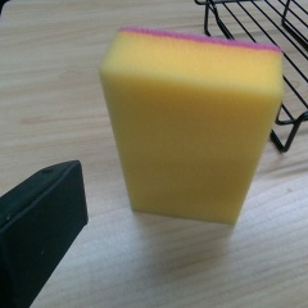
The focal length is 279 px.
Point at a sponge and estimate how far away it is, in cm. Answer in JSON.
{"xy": [194, 121], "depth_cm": 11.4}
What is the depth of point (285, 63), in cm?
30.4
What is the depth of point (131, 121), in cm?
11.9
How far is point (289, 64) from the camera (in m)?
0.302
